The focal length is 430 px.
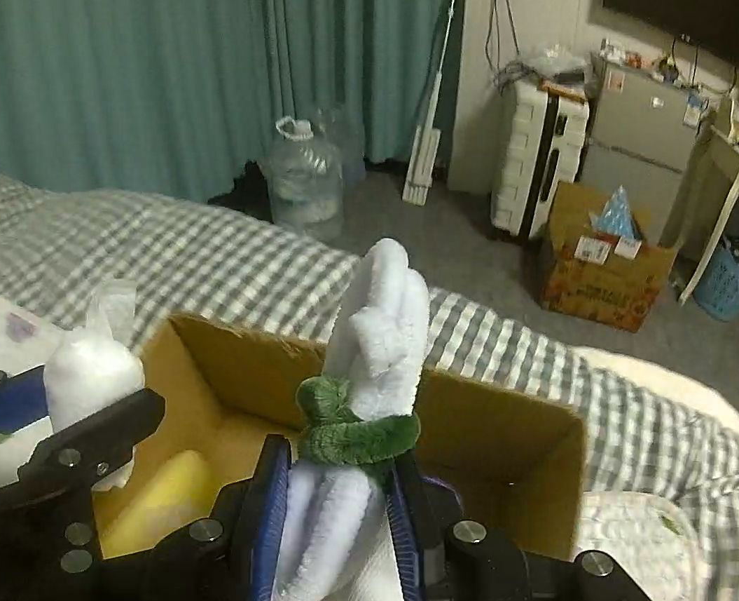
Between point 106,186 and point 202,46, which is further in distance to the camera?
point 202,46

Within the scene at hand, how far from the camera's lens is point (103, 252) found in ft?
1.300

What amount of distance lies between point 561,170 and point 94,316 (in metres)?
1.550

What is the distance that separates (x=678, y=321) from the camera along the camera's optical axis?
1385 mm

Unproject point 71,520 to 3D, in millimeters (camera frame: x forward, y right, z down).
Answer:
(78, -74, 53)

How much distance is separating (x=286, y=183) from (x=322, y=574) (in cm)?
147.8

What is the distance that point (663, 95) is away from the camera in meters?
1.093

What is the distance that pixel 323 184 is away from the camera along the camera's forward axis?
4.860ft

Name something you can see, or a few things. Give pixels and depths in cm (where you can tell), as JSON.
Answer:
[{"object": "white suitcase", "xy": [537, 160], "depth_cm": 138.8}, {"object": "pale blue plush toy", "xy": [387, 315], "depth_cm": 10.9}, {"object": "clear water jug", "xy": [302, 181]}, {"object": "green fuzzy band", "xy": [358, 434]}]

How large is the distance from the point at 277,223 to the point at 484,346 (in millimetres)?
1375

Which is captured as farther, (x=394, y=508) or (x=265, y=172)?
(x=265, y=172)

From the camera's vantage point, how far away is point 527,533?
192mm

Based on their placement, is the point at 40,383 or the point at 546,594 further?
the point at 40,383

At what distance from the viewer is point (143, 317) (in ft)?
1.108

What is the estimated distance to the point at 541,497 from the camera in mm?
193

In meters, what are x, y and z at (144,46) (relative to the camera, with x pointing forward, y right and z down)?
(1.106, -0.712, -0.860)

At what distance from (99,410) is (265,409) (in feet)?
0.518

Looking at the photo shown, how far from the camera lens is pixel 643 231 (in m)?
1.330
